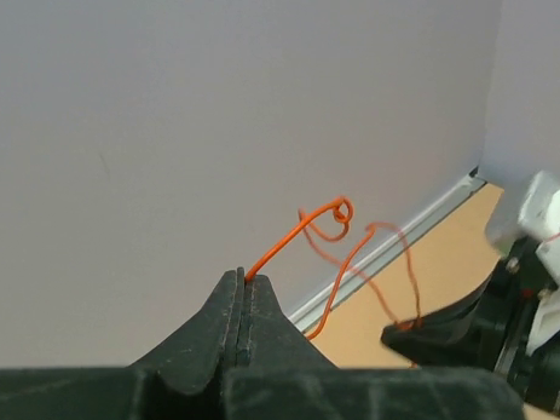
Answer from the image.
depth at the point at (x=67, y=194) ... 14.5 inches
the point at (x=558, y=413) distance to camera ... 9.8 inches
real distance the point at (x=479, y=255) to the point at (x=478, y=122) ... 8.3 inches
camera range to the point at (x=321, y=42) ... 18.3 inches
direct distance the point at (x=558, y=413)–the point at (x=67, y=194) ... 14.1 inches
